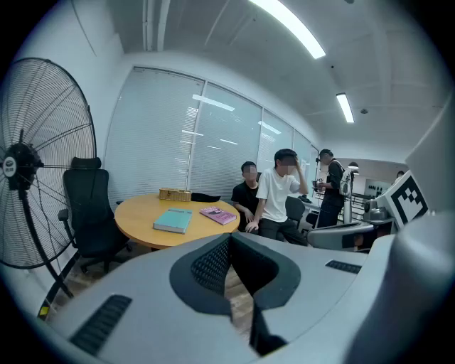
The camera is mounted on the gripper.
Is pixel [228, 135] out past 300 cm from the camera?
a) No b) Yes

a)

Between the teal book @ [173, 221] and pixel [264, 135], which is nearer the lens?
a) pixel [264, 135] b) the teal book @ [173, 221]

b)

How much further from the camera does pixel [298, 121] appear to be than the pink book @ [218, 214]?
a) 146.8 cm b) 777.9 cm c) 255.9 cm d) 446.2 cm

a)

Please tell me the depth of pixel [262, 125] as seen from the camera.
a) 170.1 cm b) 255.9 cm

a)

Estimate depth: pixel [185, 135].
a) 118.9 cm b) 255.9 cm

a)

